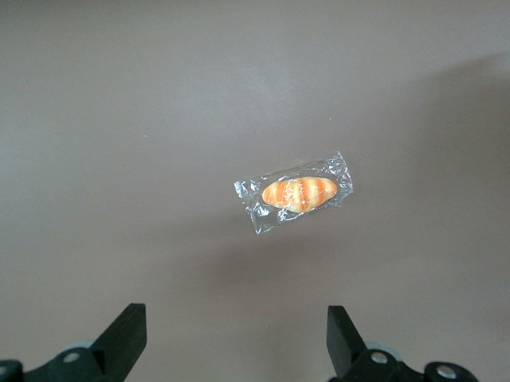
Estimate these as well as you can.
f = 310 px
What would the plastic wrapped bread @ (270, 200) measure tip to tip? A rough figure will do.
20 cm
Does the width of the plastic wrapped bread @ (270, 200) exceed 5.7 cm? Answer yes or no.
yes
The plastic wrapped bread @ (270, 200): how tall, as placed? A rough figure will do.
3 cm
